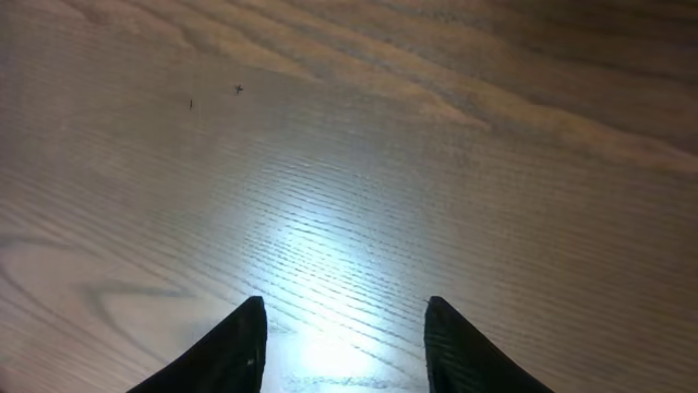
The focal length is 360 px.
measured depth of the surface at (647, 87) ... 18.8 centimetres
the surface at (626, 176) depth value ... 19.8 centimetres
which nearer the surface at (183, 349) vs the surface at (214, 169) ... the surface at (214, 169)
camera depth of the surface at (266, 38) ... 22.6 centimetres
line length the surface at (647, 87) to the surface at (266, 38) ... 22.0 centimetres
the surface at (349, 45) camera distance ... 21.6 centimetres
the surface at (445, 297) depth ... 23.4 centimetres
